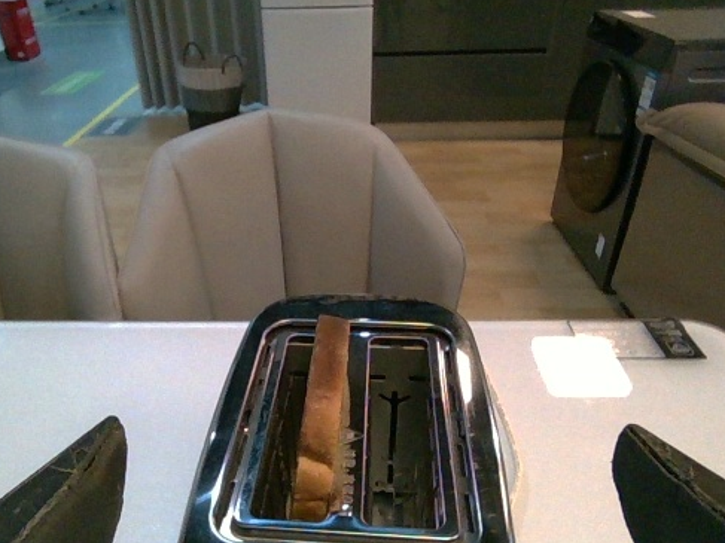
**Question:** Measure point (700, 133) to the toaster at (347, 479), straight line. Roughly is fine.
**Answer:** 1644mm

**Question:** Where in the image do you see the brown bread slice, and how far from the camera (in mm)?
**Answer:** (323, 414), 285mm

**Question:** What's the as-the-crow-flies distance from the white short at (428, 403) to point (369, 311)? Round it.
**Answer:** no white short in this image

